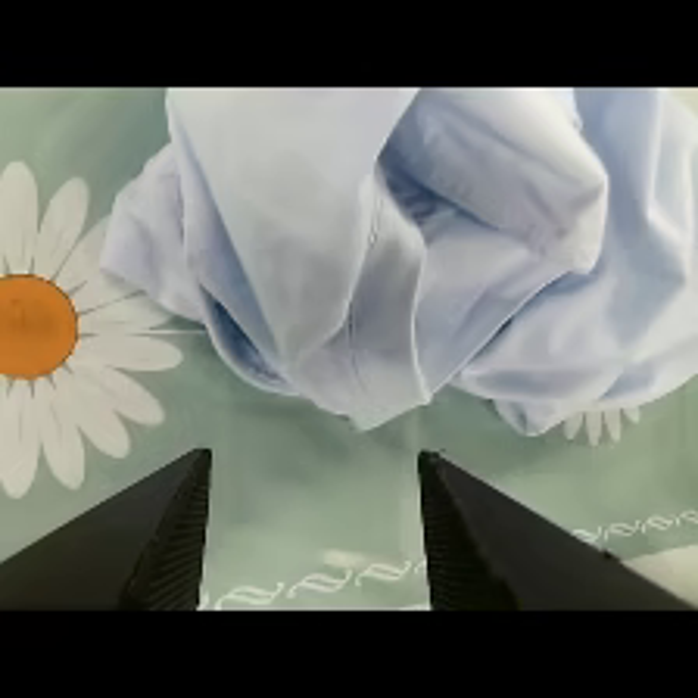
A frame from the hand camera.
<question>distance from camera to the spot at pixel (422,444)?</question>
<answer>about 373 millimeters</answer>
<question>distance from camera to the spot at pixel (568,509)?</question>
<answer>about 428 millimeters</answer>
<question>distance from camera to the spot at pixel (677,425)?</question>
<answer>about 481 millimeters</answer>
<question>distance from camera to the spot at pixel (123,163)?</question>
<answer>about 297 millimeters</answer>
